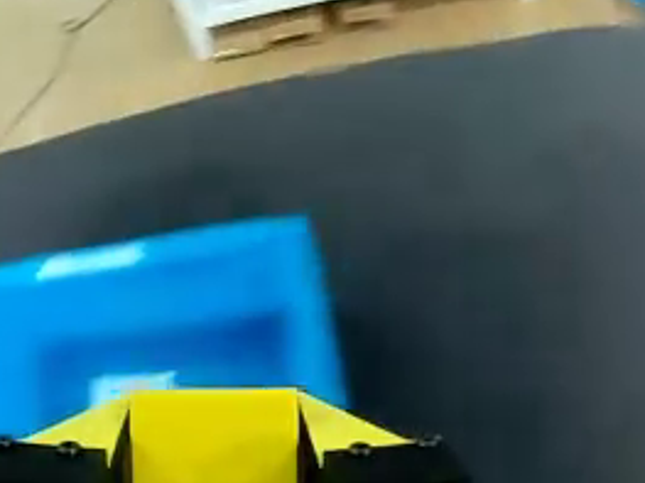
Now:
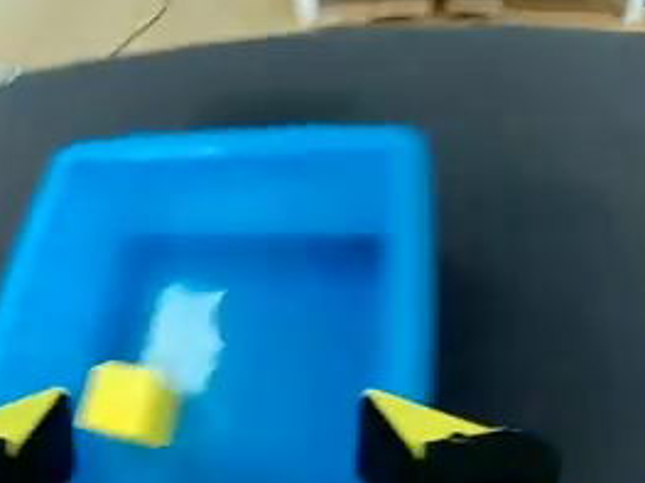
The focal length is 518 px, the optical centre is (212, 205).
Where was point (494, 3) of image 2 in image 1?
[385, 8]
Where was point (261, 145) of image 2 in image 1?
[147, 249]
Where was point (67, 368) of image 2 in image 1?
hidden
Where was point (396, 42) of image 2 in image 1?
[277, 96]
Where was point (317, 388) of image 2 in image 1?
hidden
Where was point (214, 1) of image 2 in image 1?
[109, 50]
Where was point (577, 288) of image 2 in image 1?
[488, 316]
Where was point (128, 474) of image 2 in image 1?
out of view
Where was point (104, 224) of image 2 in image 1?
[20, 335]
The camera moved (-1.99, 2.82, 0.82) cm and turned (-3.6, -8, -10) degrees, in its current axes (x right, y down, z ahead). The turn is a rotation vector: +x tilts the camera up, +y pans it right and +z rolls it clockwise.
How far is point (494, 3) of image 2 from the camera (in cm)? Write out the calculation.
In image 1: (385, 8)
Lens distortion: too large to triangulate
Depth ≈ 130.1 cm
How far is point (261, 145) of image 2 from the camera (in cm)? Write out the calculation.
In image 1: (147, 249)
Lens distortion: small
Corrected for the turn = (147, 249) rotated by (3.6, 8, 10) degrees = (216, 211)
Parallax in y = 211 − 145 = 66 px
Pixels from centre = 211 − 205 = 6 px
Depth = (focal length × move down − pixels from centre × move ahead) ÷ parallax = (518 × 2.82 − 6 × 0.82) ÷ 66 = (1460.76 − 4.92) ÷ 66 = 1455.84 ÷ 66 = 22.1 cm
